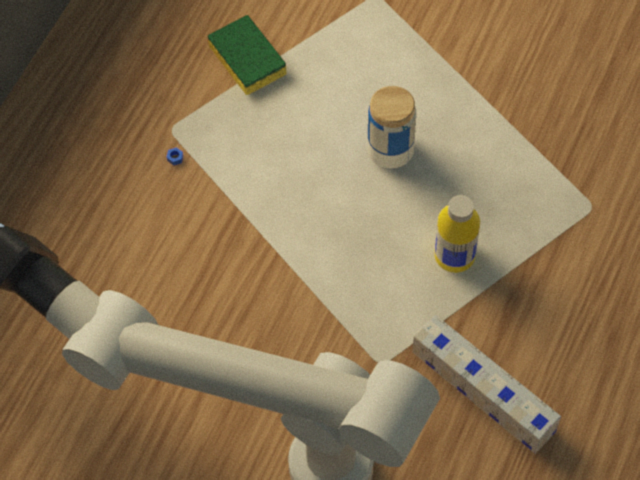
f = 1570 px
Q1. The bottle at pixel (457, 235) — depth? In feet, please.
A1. roughly 6.2 feet

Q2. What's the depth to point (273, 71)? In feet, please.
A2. roughly 6.8 feet

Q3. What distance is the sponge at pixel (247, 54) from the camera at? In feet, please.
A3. roughly 6.9 feet

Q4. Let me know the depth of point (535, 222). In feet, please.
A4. roughly 6.5 feet

